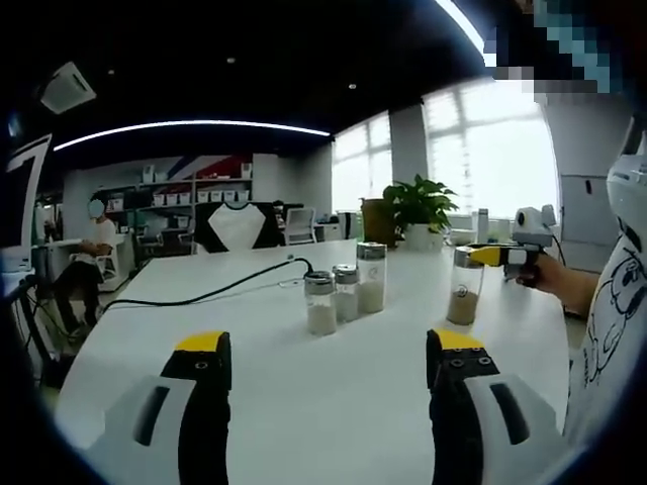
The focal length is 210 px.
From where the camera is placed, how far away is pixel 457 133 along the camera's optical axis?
210.1cm

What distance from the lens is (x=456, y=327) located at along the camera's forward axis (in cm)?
28.0

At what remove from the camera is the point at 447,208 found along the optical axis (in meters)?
0.93

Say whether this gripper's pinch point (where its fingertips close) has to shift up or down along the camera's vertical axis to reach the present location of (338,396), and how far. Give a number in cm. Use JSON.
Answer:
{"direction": "down", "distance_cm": 10.6}

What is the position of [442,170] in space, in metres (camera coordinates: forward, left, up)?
(2.400, -1.456, 0.913)

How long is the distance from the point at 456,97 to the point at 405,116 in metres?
0.88

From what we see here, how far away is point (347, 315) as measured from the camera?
13.32 inches

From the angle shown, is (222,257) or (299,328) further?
(222,257)

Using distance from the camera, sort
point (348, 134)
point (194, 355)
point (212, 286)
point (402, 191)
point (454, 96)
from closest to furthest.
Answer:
point (194, 355) → point (212, 286) → point (402, 191) → point (454, 96) → point (348, 134)

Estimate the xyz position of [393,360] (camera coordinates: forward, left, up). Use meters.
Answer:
(0.226, -0.078, -0.149)

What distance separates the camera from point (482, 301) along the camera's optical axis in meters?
0.36

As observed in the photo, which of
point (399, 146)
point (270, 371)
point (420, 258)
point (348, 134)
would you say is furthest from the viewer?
point (348, 134)

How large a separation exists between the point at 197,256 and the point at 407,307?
92.0 cm

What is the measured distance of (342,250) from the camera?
1.04 m

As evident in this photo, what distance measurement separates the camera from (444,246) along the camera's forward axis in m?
1.11

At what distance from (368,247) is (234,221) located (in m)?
0.93

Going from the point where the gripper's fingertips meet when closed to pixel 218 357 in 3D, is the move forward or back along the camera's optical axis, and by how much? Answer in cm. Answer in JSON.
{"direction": "back", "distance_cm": 4.6}

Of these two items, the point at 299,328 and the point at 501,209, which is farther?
the point at 501,209

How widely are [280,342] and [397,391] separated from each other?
0.573 ft

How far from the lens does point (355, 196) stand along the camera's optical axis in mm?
3937

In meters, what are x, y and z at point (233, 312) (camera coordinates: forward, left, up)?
(0.353, 0.183, -0.136)

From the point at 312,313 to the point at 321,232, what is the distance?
313.6cm

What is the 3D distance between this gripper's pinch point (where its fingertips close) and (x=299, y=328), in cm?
21.5

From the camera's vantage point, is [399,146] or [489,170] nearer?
[489,170]

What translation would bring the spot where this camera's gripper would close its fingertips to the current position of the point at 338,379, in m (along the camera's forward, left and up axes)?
(0.075, -0.011, -0.103)

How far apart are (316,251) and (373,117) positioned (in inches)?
130.37

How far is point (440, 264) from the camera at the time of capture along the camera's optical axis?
0.70 meters
